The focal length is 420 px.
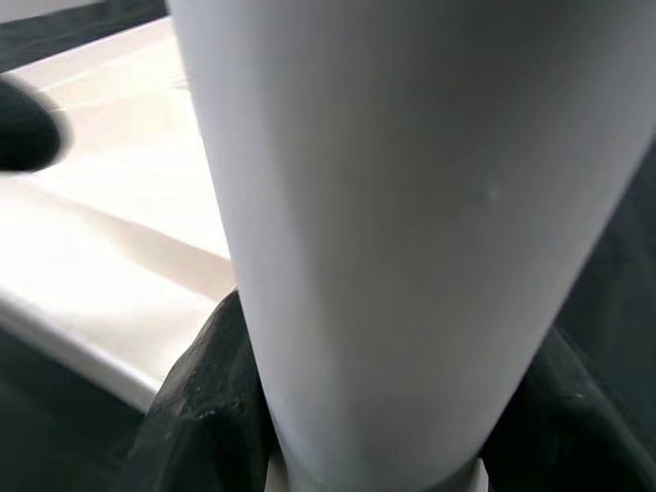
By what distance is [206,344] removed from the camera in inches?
2.54

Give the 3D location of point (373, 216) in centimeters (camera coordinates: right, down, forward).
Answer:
(0.5, -0.3, 4.8)

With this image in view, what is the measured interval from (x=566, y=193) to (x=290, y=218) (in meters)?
0.033

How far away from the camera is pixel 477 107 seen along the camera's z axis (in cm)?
4.1

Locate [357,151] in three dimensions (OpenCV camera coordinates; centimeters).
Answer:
(0.3, -1.0, 4.5)

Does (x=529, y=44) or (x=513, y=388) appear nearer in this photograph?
(x=529, y=44)

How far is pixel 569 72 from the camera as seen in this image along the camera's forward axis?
0.040 metres

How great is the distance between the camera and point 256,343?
0.198 feet

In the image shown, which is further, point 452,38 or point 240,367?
point 240,367

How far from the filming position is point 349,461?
0.058 m

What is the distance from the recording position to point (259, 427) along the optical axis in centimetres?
6.0

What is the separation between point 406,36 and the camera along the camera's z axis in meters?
0.038

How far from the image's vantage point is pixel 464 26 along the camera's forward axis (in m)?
0.037

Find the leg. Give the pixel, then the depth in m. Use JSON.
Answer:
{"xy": [380, 226], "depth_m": 0.048}

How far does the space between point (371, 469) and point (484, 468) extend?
0.069ft

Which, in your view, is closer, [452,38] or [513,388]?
[452,38]

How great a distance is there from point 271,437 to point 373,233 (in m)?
0.038
